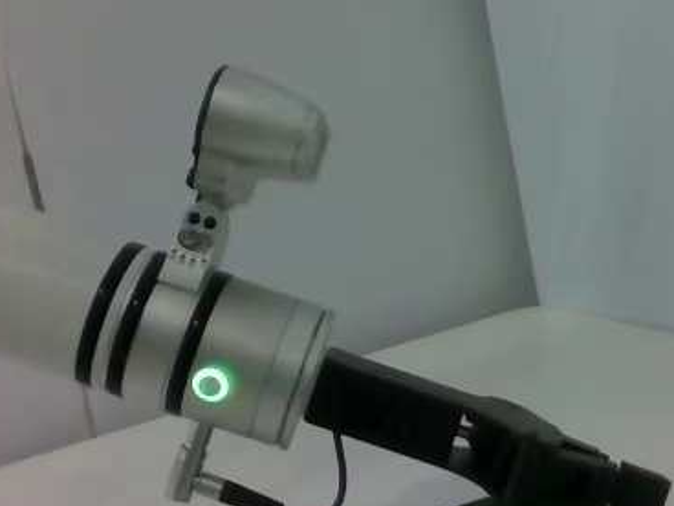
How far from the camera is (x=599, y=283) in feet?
2.637

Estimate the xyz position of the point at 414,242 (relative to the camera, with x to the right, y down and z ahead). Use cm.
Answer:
(6.2, -0.8, 88.2)

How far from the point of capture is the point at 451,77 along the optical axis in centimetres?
86.4

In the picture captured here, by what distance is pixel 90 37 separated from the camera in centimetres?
75.4

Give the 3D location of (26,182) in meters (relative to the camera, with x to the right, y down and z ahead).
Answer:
(-0.206, -0.047, 0.766)

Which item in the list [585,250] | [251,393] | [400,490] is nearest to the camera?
[251,393]

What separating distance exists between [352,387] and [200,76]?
43.6 centimetres

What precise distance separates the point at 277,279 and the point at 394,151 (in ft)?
0.444

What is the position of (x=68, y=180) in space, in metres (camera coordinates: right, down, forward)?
(-0.181, -0.049, 0.776)

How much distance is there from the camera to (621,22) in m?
0.684

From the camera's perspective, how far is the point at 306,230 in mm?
843

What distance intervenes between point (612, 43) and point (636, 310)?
193mm

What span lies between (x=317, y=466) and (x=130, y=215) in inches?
9.96

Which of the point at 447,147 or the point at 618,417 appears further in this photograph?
the point at 447,147

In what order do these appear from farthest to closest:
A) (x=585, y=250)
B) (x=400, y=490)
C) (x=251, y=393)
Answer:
(x=585, y=250)
(x=400, y=490)
(x=251, y=393)

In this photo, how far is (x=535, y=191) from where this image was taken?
0.848m

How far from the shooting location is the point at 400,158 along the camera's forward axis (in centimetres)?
86.3

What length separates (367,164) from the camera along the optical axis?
853 millimetres

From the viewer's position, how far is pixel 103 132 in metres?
0.778

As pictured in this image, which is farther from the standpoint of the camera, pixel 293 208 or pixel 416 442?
pixel 293 208

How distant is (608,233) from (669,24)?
0.174 m

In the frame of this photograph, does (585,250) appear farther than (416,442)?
Yes

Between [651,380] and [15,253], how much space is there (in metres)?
0.413
